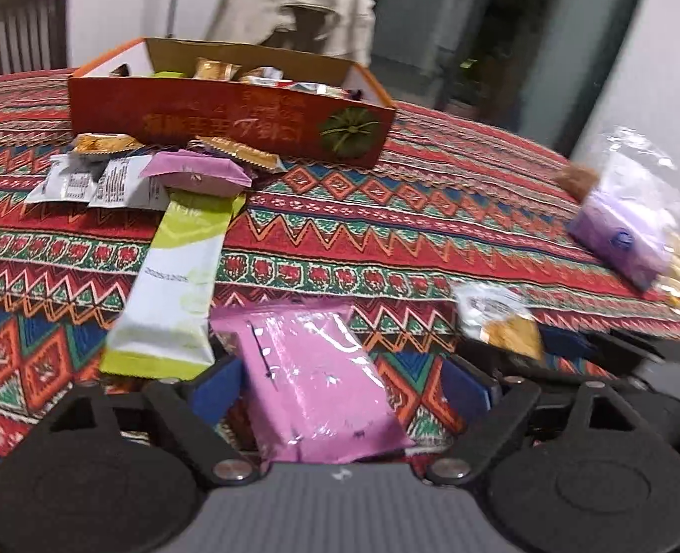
**is the surface at (153,235) closer than 510 millimetres to the camera
[A] No [B] Yes**
B

**Determine whether the surface at (86,191) is positioned at a distance of less than 100 millimetres from the camera.
[A] Yes [B] No**
B

**What's the z-distance of the surface at (311,217) from the camera?
[A] 131 millimetres [B] 626 millimetres [C] 286 millimetres [D] 1368 millimetres**
C

